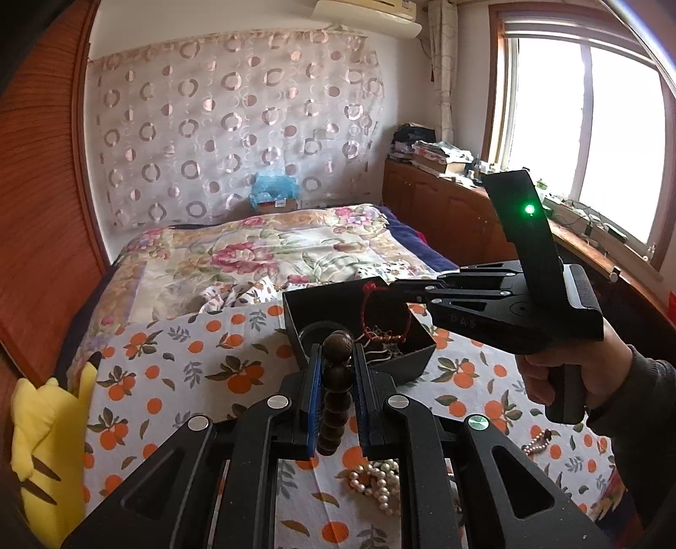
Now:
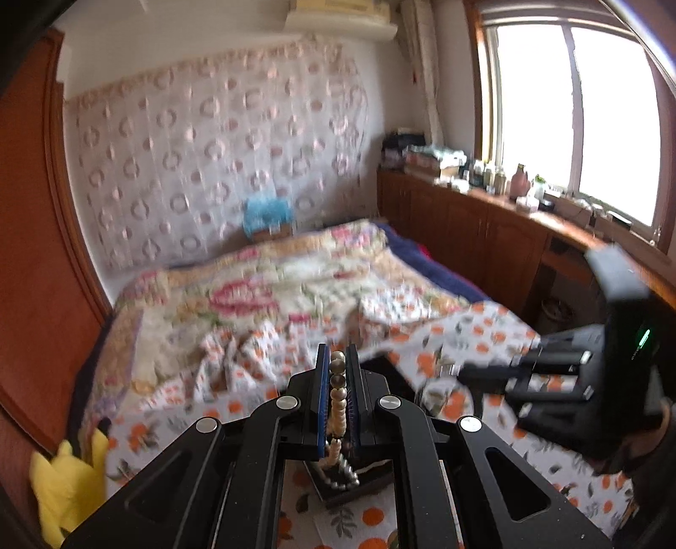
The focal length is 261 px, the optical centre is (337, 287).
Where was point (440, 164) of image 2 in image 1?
[446, 159]
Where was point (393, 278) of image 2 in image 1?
[390, 255]
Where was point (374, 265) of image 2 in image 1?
[373, 243]
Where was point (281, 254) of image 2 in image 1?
[285, 224]
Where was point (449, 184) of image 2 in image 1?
[453, 178]
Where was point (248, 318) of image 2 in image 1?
[248, 275]
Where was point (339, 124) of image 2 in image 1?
[354, 112]
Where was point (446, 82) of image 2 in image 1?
[462, 84]
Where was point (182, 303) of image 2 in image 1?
[185, 259]
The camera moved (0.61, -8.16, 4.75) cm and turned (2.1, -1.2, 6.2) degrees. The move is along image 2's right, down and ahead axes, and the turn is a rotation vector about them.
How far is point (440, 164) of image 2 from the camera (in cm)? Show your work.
Match in image 1: (446, 159)
Lens distortion: too large to triangulate
Depth by eye ≈ 144.1 cm
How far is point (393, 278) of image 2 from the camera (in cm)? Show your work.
Match in image 1: (390, 255)
Lens distortion: small
With the camera's turn undone = (390, 255) rotated by (-2.1, 1.2, -6.2) degrees = (392, 259)
Disparity in y = 259 − 278 = -19 px
Pixels from centre = 259 − 287 = -28 px
Depth = (focal length × move down − pixels from centre × move ahead) ÷ disparity = (261 × (-8.16) − (-28) × 4.75) ÷ (-19) = (-2129.76 − (-133)) ÷ (-19) = -1996.76 ÷ (-19) = 105.1 cm
